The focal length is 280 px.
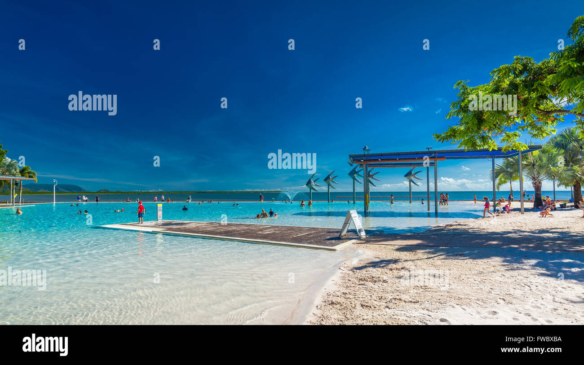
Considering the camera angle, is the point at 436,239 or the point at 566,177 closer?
the point at 436,239

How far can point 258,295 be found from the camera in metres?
6.00

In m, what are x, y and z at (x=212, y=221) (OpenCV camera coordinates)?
(-6.50, 3.21, 22.56)

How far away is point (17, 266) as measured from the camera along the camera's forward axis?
348 inches

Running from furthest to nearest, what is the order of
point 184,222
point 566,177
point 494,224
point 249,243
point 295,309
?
point 566,177 > point 184,222 > point 494,224 > point 249,243 > point 295,309

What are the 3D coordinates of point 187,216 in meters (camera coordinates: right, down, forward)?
(-11.29, 3.67, 29.61)

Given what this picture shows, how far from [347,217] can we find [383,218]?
38.3 feet

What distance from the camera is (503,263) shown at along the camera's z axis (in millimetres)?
7469

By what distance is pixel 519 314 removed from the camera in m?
4.21

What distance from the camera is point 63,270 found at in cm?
840

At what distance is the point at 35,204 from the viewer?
175 feet

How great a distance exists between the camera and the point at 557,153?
2580cm

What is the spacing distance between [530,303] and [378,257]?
4539mm

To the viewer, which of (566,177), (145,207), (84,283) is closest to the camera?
(84,283)

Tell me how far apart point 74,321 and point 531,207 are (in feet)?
134

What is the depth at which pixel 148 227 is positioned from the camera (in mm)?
17109

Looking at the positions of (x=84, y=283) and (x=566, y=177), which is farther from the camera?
(x=566, y=177)

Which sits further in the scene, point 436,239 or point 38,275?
point 436,239

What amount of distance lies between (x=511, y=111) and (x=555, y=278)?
25.0ft

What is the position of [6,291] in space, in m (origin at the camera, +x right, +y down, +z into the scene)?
(-6.81, 2.59, 6.55)

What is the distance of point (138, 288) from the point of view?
6680 millimetres
